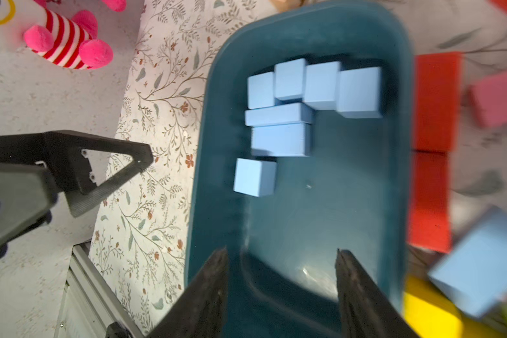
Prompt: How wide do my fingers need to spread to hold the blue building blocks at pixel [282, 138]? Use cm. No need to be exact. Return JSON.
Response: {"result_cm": 3}

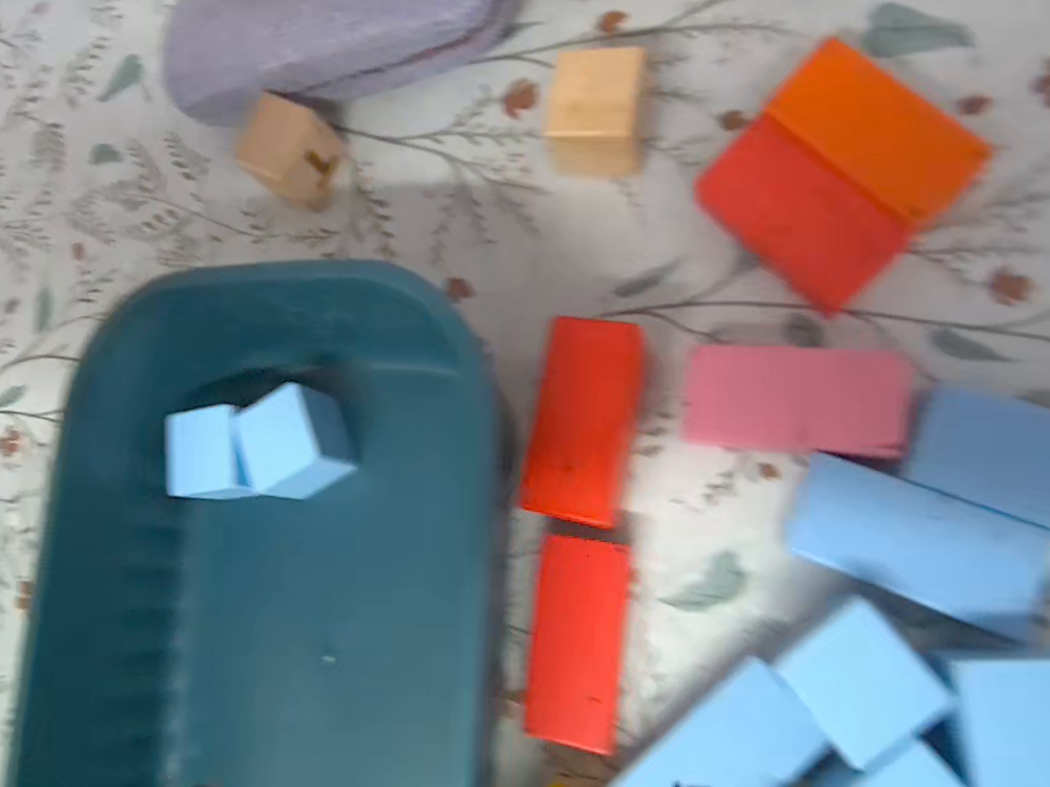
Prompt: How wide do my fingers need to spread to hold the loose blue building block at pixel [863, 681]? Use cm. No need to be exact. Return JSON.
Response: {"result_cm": 3}

